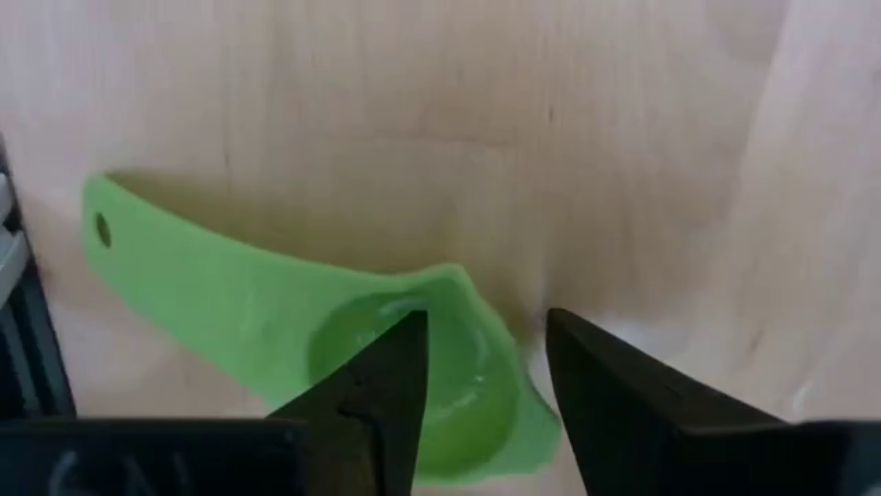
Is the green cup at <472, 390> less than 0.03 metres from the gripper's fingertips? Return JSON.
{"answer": true}
